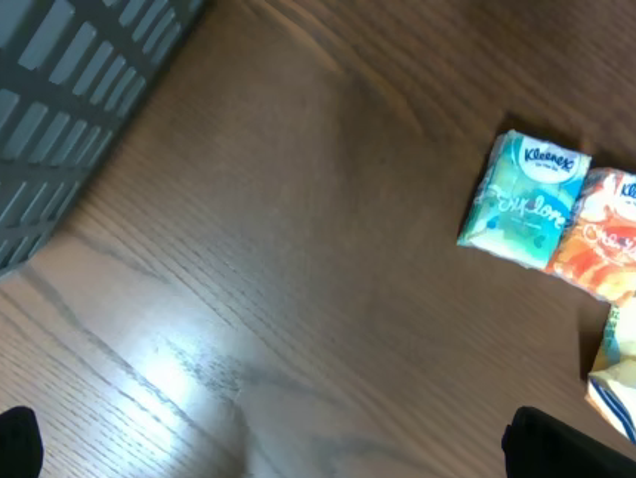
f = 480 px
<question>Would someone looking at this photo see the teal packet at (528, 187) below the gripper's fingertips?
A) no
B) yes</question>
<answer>A</answer>
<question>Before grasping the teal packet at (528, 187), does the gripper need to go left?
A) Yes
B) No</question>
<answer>B</answer>
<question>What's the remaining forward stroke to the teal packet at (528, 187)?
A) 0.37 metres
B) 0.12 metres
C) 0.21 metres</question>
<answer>C</answer>
